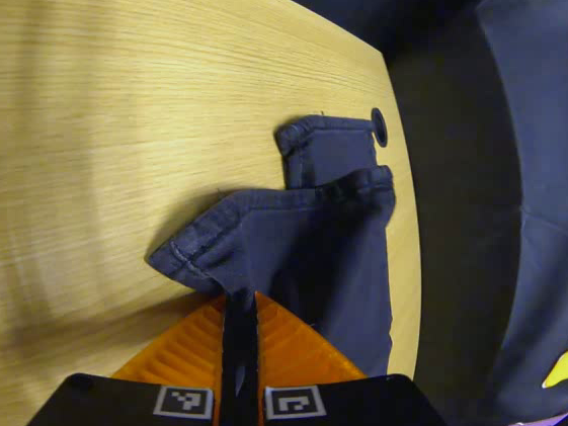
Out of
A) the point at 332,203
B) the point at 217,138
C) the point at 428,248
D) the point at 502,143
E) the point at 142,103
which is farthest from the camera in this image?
the point at 428,248

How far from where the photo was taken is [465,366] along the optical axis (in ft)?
1.676

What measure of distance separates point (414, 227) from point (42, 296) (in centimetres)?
51.6

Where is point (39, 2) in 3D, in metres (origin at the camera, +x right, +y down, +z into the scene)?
(-0.106, -0.101, 0.081)

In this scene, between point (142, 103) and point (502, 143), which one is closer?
point (142, 103)

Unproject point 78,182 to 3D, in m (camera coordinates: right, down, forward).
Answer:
(-0.083, -0.012, 0.112)

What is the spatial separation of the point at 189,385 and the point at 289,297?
123 millimetres

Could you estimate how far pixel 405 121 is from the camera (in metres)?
0.488

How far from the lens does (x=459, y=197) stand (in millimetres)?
471

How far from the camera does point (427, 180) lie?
49.5cm

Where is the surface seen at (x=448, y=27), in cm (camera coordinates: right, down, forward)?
(27.6, -31.8, 38.9)

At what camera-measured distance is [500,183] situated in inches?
16.42

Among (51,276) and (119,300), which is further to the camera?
(119,300)

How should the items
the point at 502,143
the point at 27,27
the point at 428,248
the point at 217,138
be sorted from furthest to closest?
the point at 428,248 > the point at 502,143 > the point at 217,138 > the point at 27,27

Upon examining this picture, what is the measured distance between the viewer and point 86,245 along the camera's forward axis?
4.55 inches

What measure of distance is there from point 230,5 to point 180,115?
11.2cm

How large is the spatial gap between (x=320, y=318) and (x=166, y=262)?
0.112 m

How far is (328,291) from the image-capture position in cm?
21.1

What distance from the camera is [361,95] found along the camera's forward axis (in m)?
0.358

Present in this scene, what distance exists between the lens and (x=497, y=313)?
0.480m

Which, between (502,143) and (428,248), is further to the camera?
(428,248)

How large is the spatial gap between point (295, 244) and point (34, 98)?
0.582 feet

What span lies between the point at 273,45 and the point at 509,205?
17.12 inches
